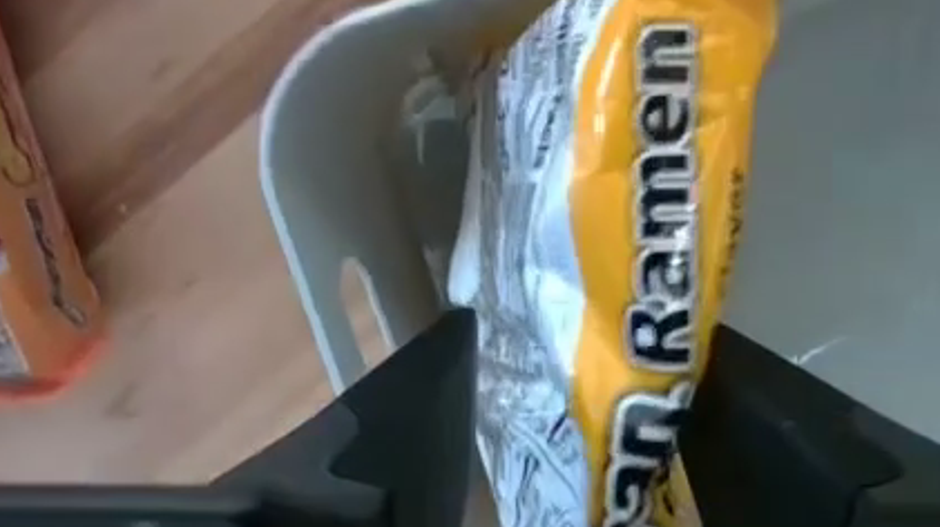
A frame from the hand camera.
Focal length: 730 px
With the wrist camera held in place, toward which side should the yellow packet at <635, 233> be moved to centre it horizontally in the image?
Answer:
left
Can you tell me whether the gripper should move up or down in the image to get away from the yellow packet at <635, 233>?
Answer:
down
